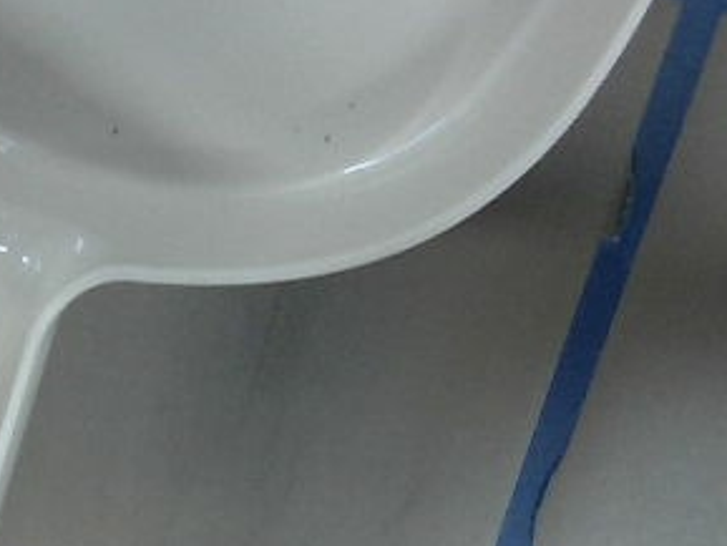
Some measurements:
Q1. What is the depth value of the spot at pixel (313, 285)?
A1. Approximately 30.6 cm.

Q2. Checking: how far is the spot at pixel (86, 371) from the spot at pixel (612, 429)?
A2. Approximately 14.1 cm.

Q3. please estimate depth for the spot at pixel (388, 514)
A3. Approximately 31.4 cm.

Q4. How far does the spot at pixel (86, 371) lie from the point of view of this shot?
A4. Approximately 30.4 cm.

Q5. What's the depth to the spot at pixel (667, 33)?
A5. Approximately 30.8 cm.

